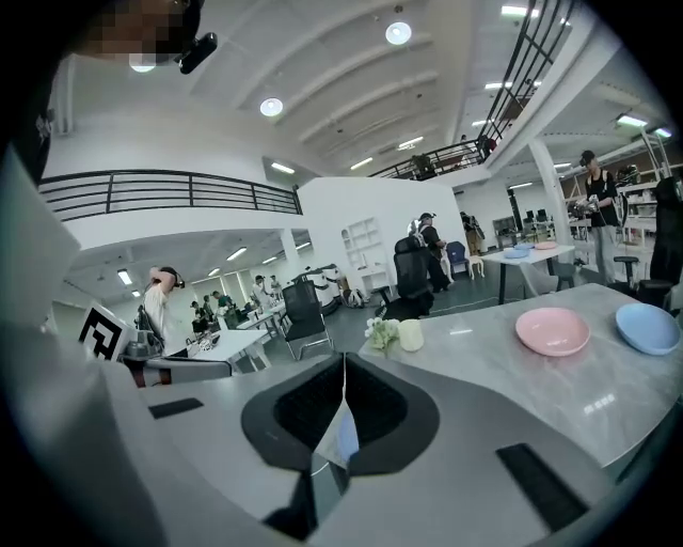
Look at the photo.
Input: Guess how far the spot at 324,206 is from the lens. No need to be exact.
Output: 425 centimeters.
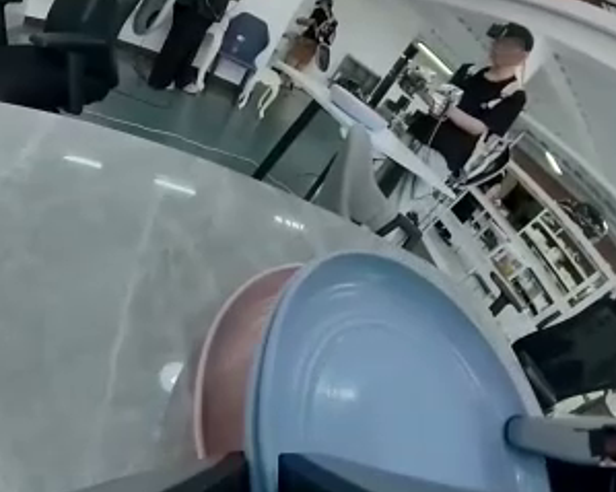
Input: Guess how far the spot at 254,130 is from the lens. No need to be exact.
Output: 275 centimeters.
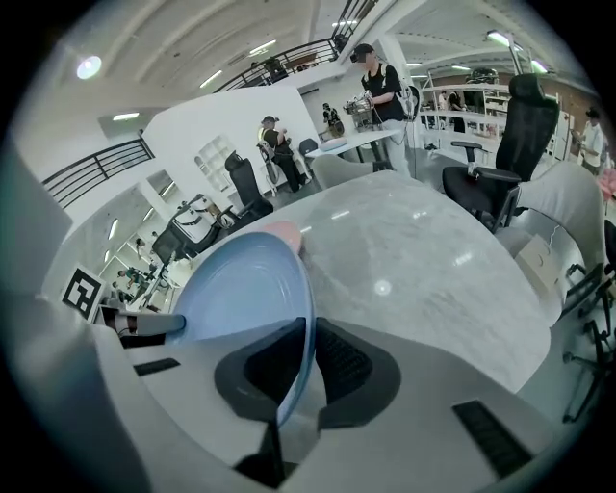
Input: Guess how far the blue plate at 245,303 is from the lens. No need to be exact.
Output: 16 centimeters.
